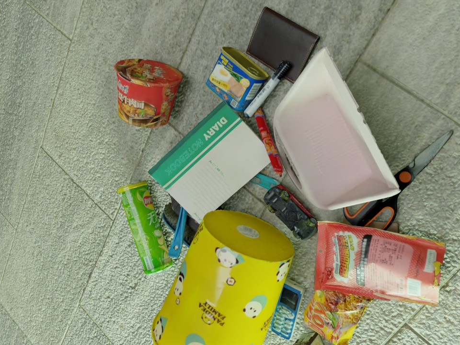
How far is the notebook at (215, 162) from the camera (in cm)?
86.0
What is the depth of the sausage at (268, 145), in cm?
83.8
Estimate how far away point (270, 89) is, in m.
0.810
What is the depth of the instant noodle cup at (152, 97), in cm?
92.9
